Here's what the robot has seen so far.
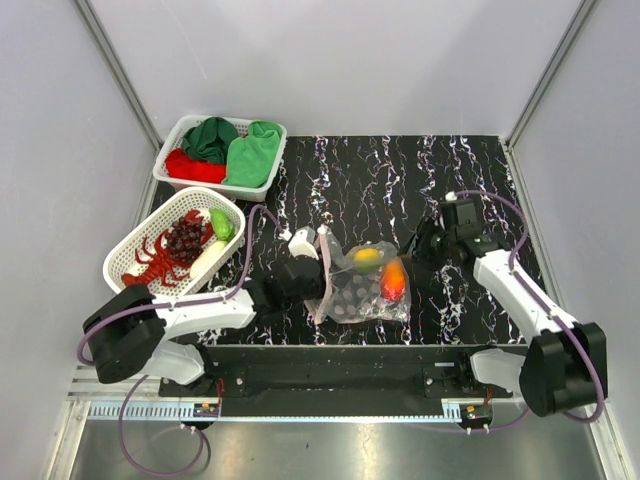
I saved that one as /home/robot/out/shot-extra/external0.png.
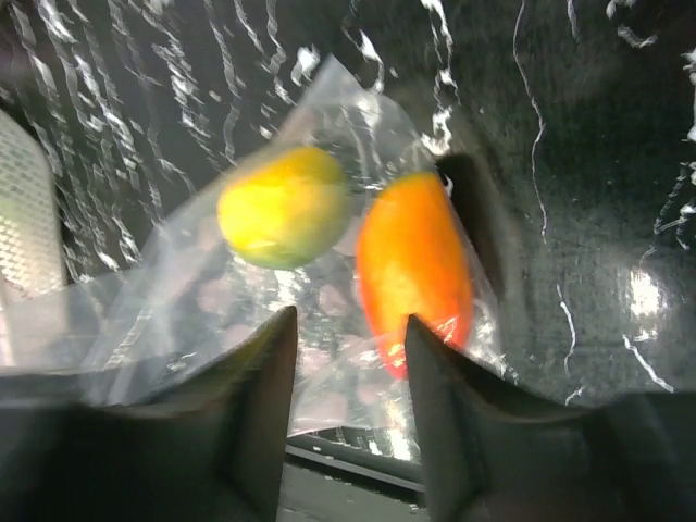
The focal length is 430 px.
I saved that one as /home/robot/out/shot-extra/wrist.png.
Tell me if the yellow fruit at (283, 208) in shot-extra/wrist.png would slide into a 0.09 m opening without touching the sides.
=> Yes
